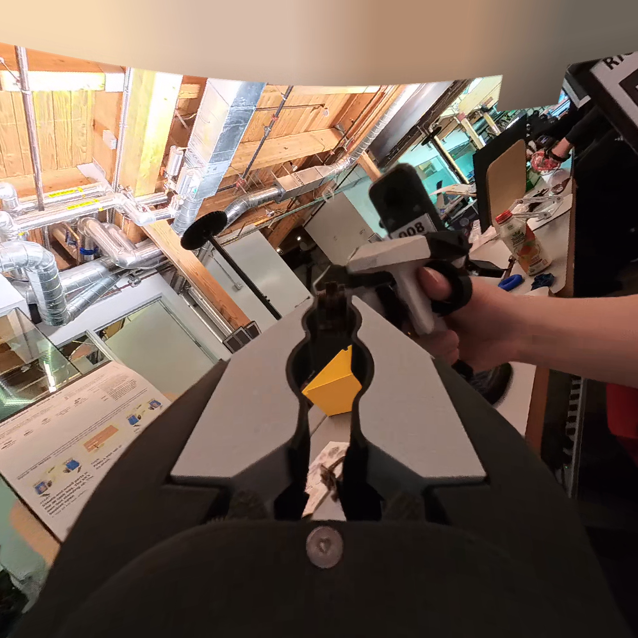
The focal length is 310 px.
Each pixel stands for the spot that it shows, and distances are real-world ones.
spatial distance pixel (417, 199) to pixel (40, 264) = 3.3 m
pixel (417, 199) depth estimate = 0.3 m
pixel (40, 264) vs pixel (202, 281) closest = pixel (40, 264)
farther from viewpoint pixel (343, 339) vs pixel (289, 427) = pixel (343, 339)
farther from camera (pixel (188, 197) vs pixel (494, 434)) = pixel (188, 197)
